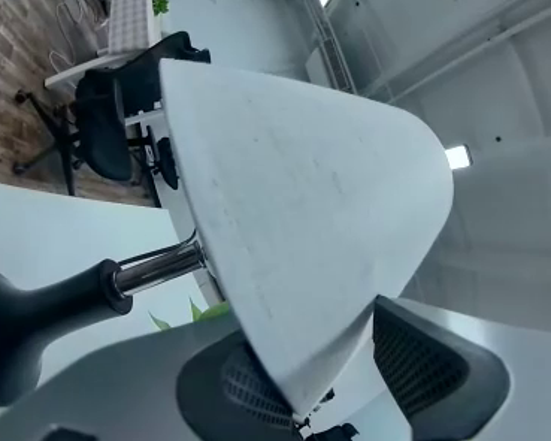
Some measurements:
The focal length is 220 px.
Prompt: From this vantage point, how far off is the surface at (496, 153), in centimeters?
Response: 163.3 cm

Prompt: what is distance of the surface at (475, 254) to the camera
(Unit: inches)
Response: 95.9 in

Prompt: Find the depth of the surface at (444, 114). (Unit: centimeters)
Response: 204.8 cm

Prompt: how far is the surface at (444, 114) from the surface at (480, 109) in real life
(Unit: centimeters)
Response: 48.6 cm

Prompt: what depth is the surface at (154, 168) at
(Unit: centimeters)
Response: 285.4 cm

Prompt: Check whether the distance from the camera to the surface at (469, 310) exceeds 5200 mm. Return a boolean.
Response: False

